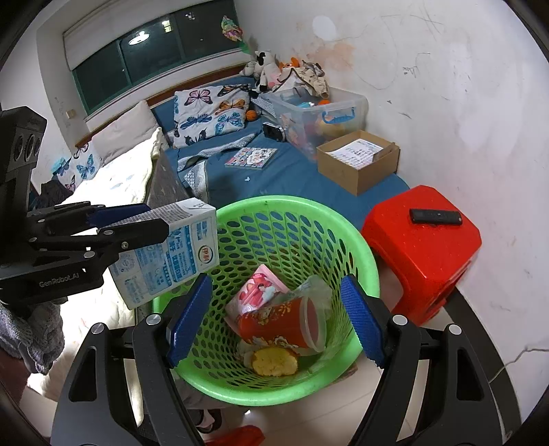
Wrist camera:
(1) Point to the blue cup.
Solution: I'd need a view that shows the blue cup, and this one doesn't.
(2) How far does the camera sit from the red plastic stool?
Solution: I'd estimate 39.5 cm.
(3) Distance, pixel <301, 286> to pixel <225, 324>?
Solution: Around 15.9 cm, point to point.
